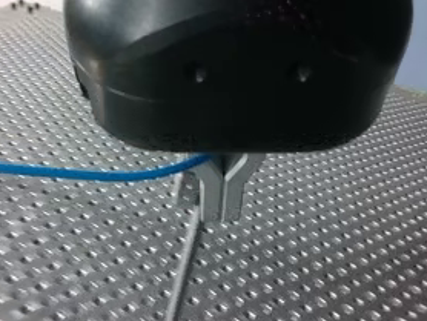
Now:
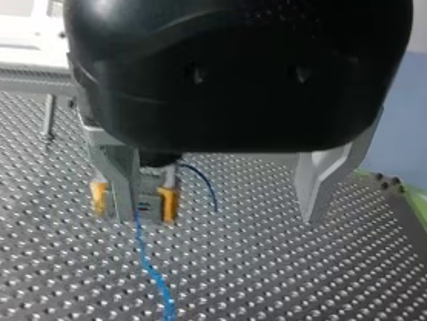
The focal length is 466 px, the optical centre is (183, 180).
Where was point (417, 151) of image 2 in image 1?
out of view
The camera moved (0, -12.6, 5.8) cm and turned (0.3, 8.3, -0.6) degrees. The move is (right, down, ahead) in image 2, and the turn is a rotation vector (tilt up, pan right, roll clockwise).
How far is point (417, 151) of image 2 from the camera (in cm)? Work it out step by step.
Match in image 1: out of view, so can't triangulate
Estimated depth ~ 81.8 cm
